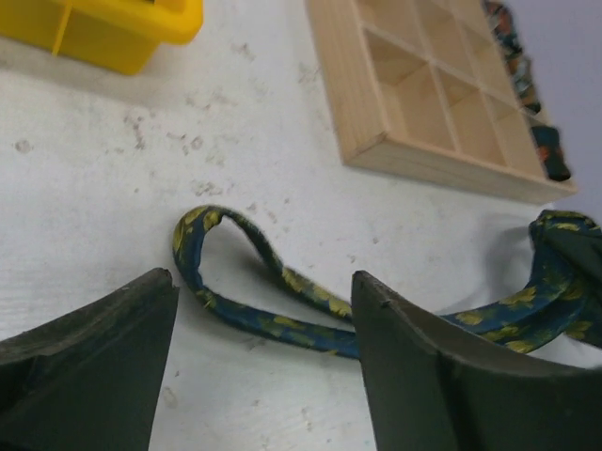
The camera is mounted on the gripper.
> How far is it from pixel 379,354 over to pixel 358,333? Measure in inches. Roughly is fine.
1in.
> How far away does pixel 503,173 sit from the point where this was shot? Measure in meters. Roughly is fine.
0.46m.
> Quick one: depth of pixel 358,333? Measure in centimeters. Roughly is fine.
13cm.
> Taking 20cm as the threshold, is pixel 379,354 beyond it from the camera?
No.
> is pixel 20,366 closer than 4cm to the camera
No.
